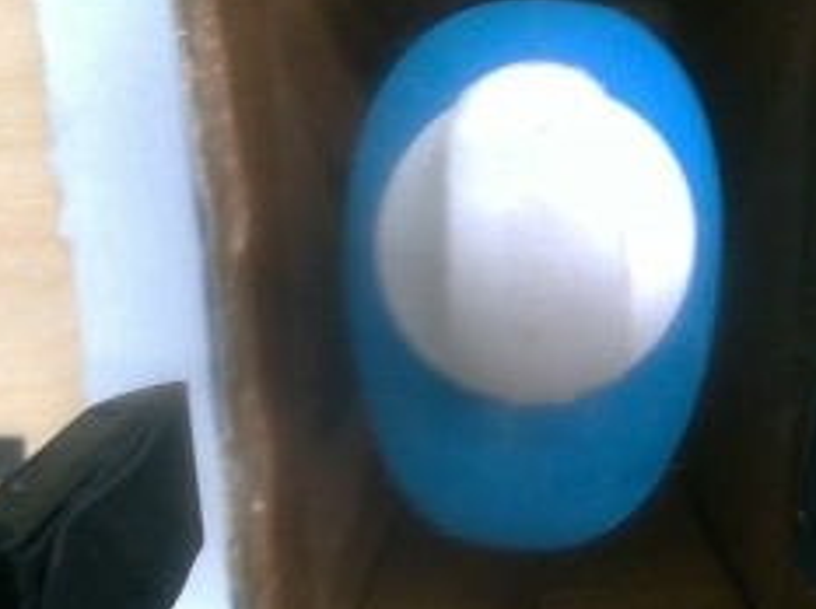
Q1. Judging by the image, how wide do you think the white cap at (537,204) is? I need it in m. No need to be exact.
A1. 0.03 m

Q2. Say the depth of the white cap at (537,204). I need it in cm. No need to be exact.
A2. 7 cm

